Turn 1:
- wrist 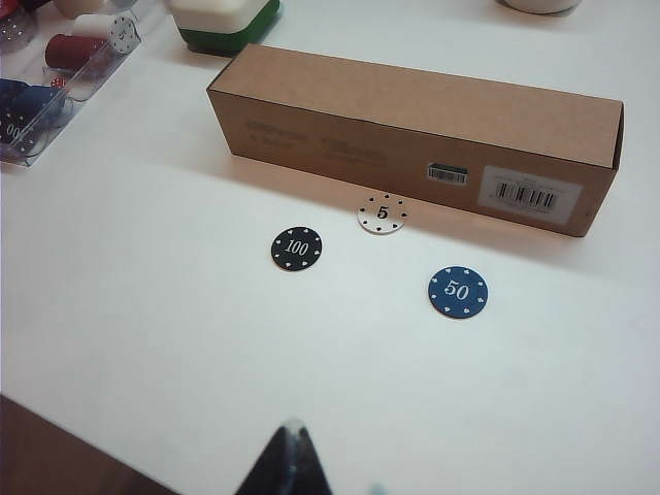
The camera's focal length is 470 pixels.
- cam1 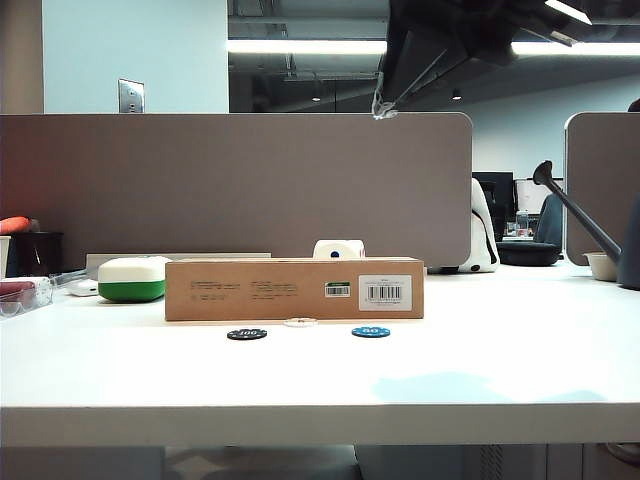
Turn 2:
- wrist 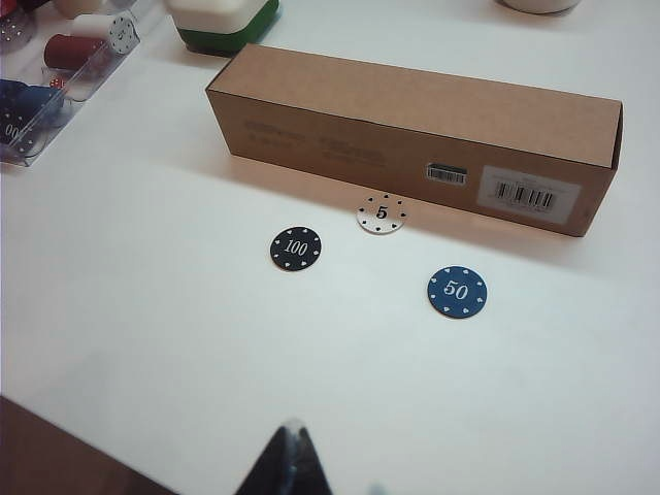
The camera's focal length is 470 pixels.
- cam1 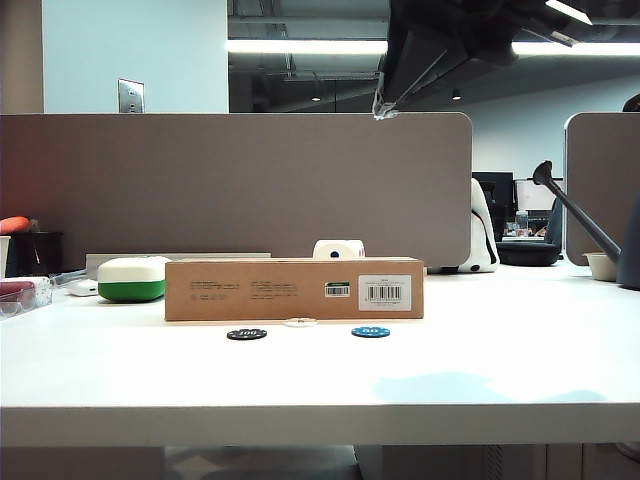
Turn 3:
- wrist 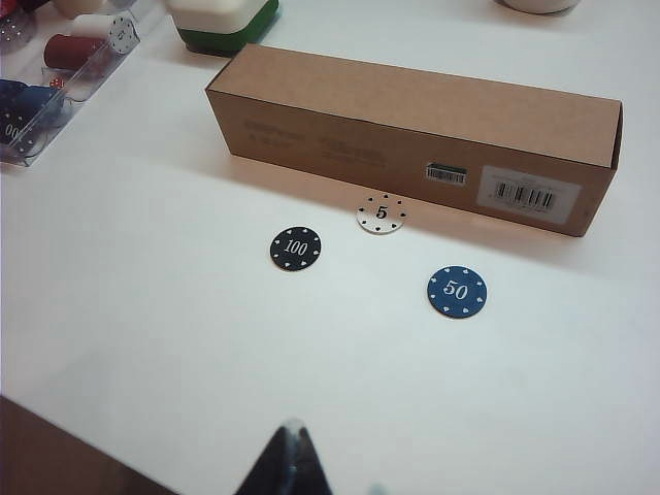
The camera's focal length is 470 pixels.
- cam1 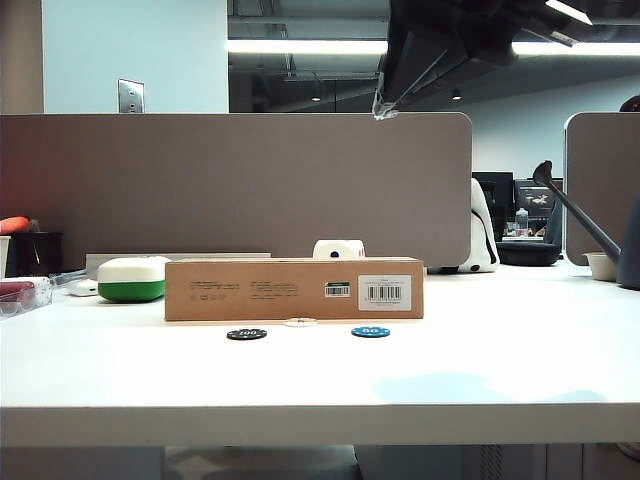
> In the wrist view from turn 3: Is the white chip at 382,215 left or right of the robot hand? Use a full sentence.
With respect to the fingers, the white chip at 382,215 is located on the right.
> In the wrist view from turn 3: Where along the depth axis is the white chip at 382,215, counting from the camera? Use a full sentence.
Relative to the camera, the white chip at 382,215 sits at a depth of 36cm.
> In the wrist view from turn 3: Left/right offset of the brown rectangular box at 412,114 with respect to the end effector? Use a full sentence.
With respect to the gripper tips, the lateral displacement of the brown rectangular box at 412,114 is 6cm to the right.
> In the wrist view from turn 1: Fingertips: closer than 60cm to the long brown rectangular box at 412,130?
Yes.
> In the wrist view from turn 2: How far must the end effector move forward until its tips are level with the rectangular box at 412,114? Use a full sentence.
Moving straight along its axis, the tool tip reaches the level of the rectangular box at 412,114 after 26cm.
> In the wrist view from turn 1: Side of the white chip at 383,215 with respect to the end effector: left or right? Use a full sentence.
The white chip at 383,215 lies to the gripper's right.
